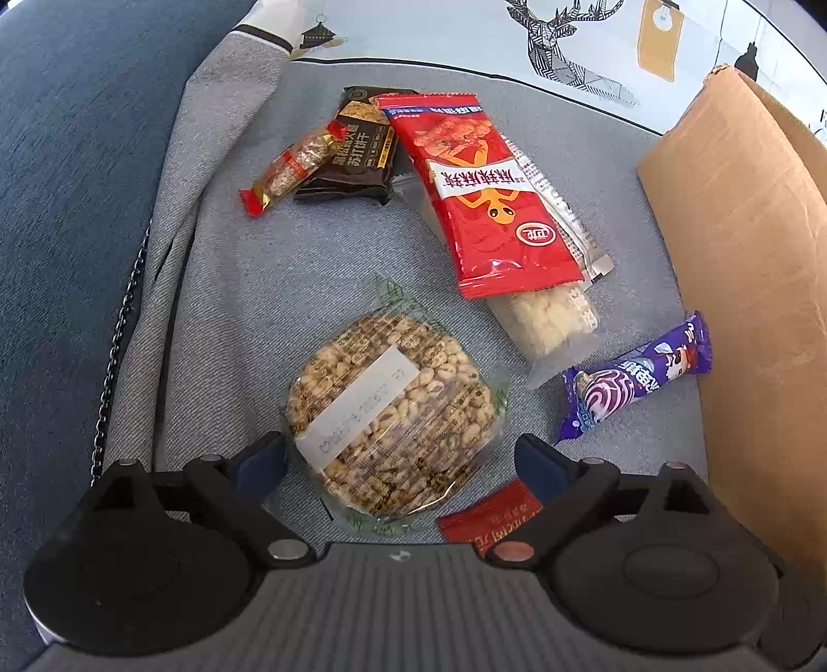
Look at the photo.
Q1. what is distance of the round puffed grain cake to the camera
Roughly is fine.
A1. approx. 12 centimeters

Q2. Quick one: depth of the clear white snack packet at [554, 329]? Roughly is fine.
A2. approx. 16 centimeters

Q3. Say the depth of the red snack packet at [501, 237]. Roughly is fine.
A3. approx. 16 centimeters

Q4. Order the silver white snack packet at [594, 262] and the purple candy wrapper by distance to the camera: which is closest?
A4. the purple candy wrapper

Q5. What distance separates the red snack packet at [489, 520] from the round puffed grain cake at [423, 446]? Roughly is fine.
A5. approx. 6 centimeters

